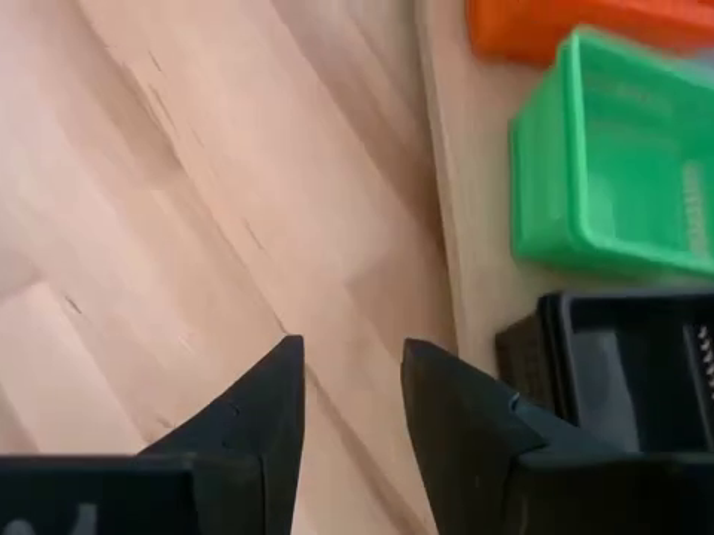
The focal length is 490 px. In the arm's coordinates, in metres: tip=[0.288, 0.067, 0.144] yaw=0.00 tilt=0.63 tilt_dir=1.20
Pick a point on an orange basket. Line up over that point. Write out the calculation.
Orange basket: at (519, 28)
Going straight down, the gripper lands at: (254, 367)
Error right in the picture ≈ 0.132 m
Error up in the picture ≈ 0.184 m
Picture right, in the arm's axes = (cos(yaw), sin(yaw)) = (cos(0.00), sin(0.00)) = (1.000, 0.000)
Picture up, in the arm's axes = (-sin(yaw), cos(yaw)) = (0.000, 1.000)
Move = error right × picture right + error up × picture up = 0.132 × (1.000, 0.000) + 0.184 × (0.000, 1.000) = (0.132, 0.184) m
Goal = tip + move = (0.288, 0.067) + (0.132, 0.184) = (0.420, 0.251) m
Distance to move = √(0.132² + 0.184²) = 0.226 m
Lined up before the move (within 0.02 m)? 0.226 ≥ 0.02, so no
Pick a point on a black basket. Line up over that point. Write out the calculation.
Black basket: at (655, 364)
Going straight down, the gripper lands at: (254, 367)
Error right in the picture ≈ 0.194 m
Error up in the picture ≈ 0.001 m
Picture right, in the arm's axes = (cos(yaw), sin(yaw)) = (cos(0.00), sin(0.00)) = (1.000, 0.000)
Picture up, in the arm's axes = (-sin(yaw), cos(yaw)) = (0.000, 1.000)
Move = error right × picture right + error up × picture up = 0.194 × (1.000, 0.000) + 0.001 × (0.000, 1.000) = (0.194, 0.001) m
Goal = tip + move = (0.288, 0.067) + (0.194, 0.001) = (0.482, 0.068) m
Distance to move = √(0.194² + 0.001²) = 0.194 m
Lined up before the move (within 0.02 m)? 0.194 ≥ 0.02, so no
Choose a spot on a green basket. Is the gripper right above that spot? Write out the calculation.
Green basket: at (652, 183)
Going straight down, the gripper lands at: (254, 367)
Error right in the picture ≈ 0.253 m
Error up in the picture ≈ 0.120 m
Picture right, in the arm's axes = (cos(yaw), sin(yaw)) = (cos(0.00), sin(0.00)) = (1.000, 0.000)
Picture up, in the arm's axes = (-sin(yaw), cos(yaw)) = (0.000, 1.000)
Move = error right × picture right + error up × picture up = 0.253 × (1.000, 0.000) + 0.120 × (0.000, 1.000) = (0.253, 0.120) m
Goal = tip + move = (0.288, 0.067) + (0.253, 0.120) = (0.541, 0.187) m
Distance to move = √(0.253² + 0.120²) = 0.280 m
Lined up (within 0.02 m)? 0.280 ≥ 0.02, so no
